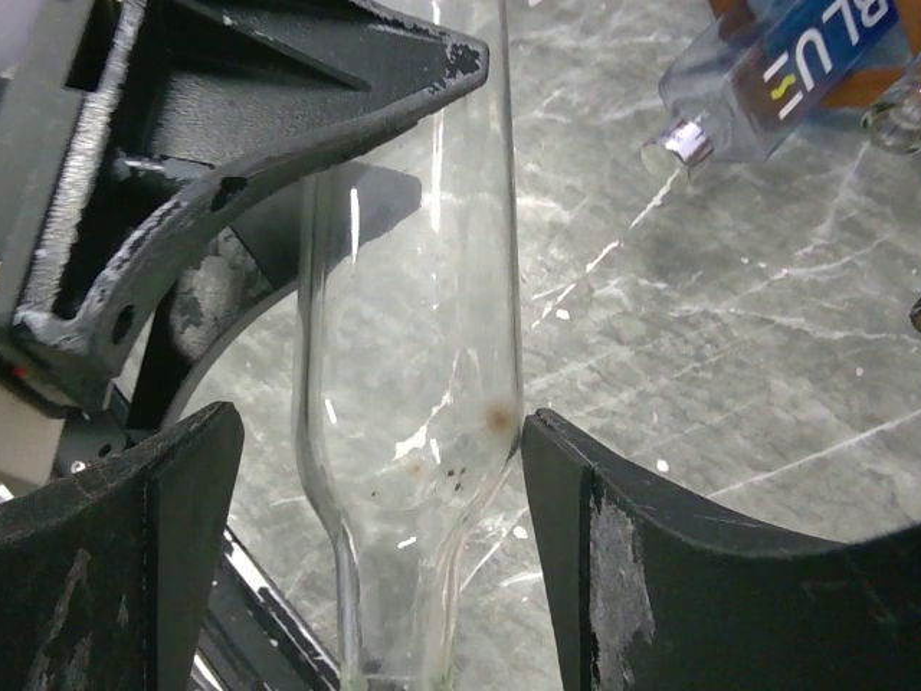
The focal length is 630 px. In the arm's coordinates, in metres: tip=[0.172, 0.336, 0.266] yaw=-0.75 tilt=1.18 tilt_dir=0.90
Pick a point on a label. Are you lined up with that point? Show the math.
Label: pixel (828, 32)
Spot straight below the gripper: (381, 421)
Error right in the image ≈ 0.209 m
Error up in the image ≈ 0.236 m
Image right, in the arm's axes = (cos(yaw), sin(yaw)) = (cos(-0.75), sin(-0.75)) = (0.732, -0.682)
Image up, in the arm's axes = (-sin(yaw), cos(yaw)) = (0.682, 0.732)
Move = error right × image right + error up × image up = 0.209 × (0.732, -0.682) + 0.236 × (0.682, 0.732) = (0.314, 0.030) m
New position = tip + move = (0.172, 0.336) + (0.314, 0.030) = (0.486, 0.366) m
Length of the move = √(0.314² + 0.030²) = 0.315 m
Lined up (within 0.02 m)? 0.315 ≥ 0.02, so no
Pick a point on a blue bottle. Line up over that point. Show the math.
Blue bottle: pixel (756, 72)
Spot straight below the gripper: (381, 421)
Error right in the image ≈ 0.167 m
Error up in the image ≈ 0.210 m
Image right, in the arm's axes = (cos(yaw), sin(yaw)) = (cos(-0.75), sin(-0.75)) = (0.732, -0.682)
Image up, in the arm's axes = (-sin(yaw), cos(yaw)) = (0.682, 0.732)
Move = error right × image right + error up × image up = 0.167 × (0.732, -0.682) + 0.210 × (0.682, 0.732) = (0.265, 0.040) m
New position = tip + move = (0.172, 0.336) + (0.265, 0.040) = (0.437, 0.376) m
Length of the move = √(0.265² + 0.040²) = 0.268 m
Lined up to begin with (within 0.02 m)? 0.268 ≥ 0.02, so no
